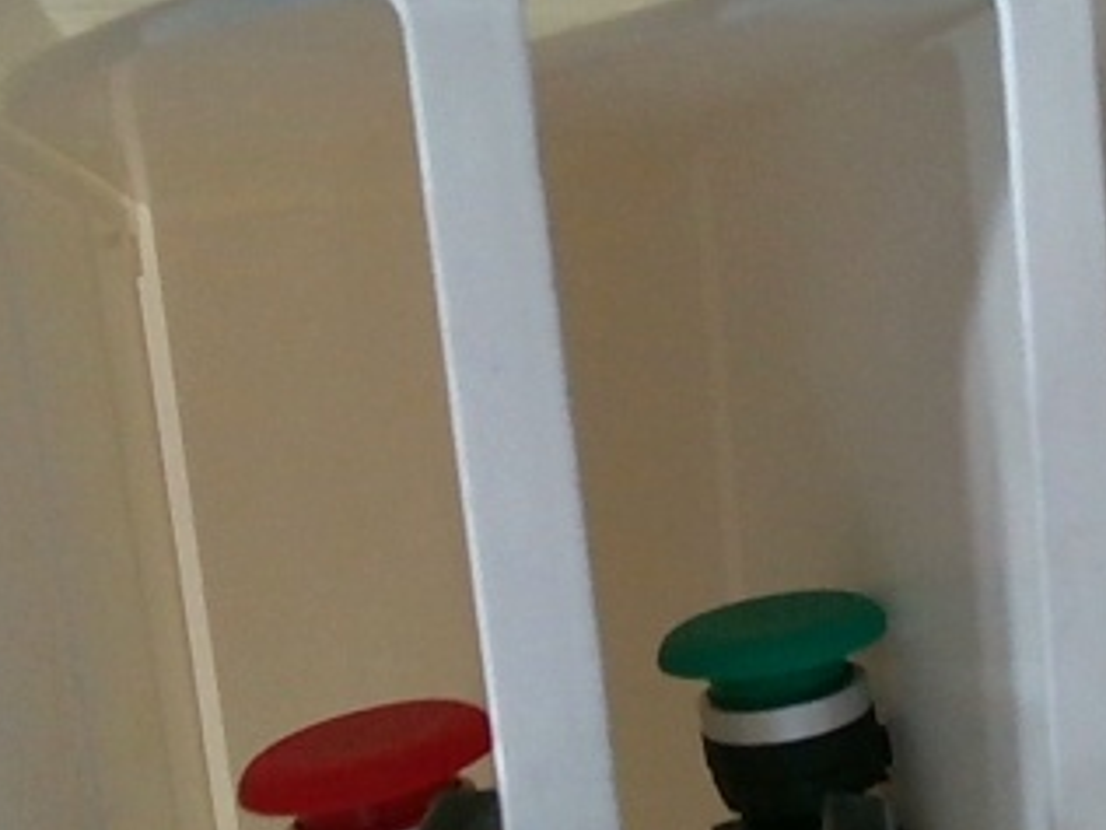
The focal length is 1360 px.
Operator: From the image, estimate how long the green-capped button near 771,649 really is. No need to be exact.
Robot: I'd put the green-capped button near 771,649 at 4 cm.
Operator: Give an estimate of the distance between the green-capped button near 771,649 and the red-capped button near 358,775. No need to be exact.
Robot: 7 cm
